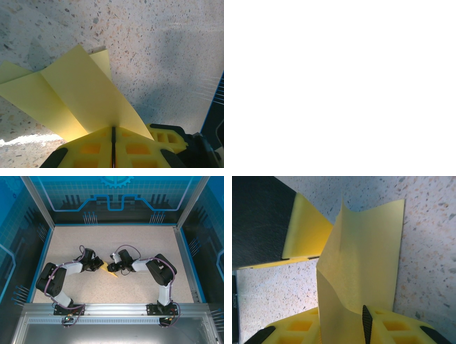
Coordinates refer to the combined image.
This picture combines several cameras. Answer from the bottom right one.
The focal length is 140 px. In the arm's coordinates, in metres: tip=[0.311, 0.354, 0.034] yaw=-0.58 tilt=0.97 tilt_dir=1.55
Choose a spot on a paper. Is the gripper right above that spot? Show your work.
Paper: pixel (365, 256)
Where the gripper would land: (346, 312)
Error right in the image ≈ 0.004 m
Error up in the image ≈ 0.045 m
Image right, in the arm's axes = (cos(yaw), sin(yaw)) = (cos(-0.58), sin(-0.58)) = (0.836, -0.548)
Image up, in the arm's axes = (-sin(yaw), cos(yaw)) = (0.548, 0.836)
Move = error right · image right + error up · image up = 0.004 · (0.836, -0.548) + 0.045 · (0.548, 0.836) = (0.028, 0.035) m
New position = tip + move = (0.311, 0.354) + (0.028, 0.035) = (0.339, 0.389) m
Length of the move = √(0.028² + 0.035²) = 0.045 m
Lined up (within 0.02 m)? 0.045 ≥ 0.02, so no
